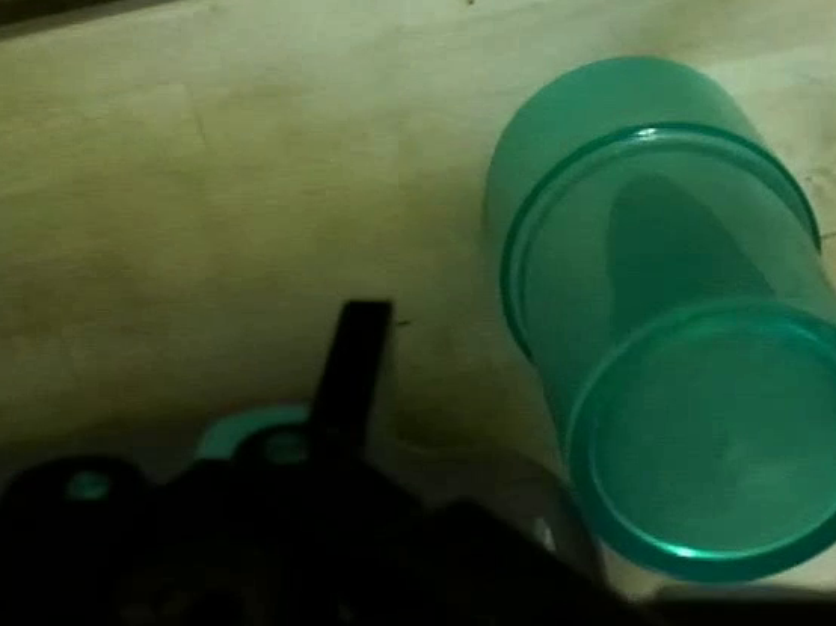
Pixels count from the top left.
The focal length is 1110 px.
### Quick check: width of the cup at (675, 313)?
Approximately 2.6 inches.

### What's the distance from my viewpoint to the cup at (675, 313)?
Approximately 8.7 inches.

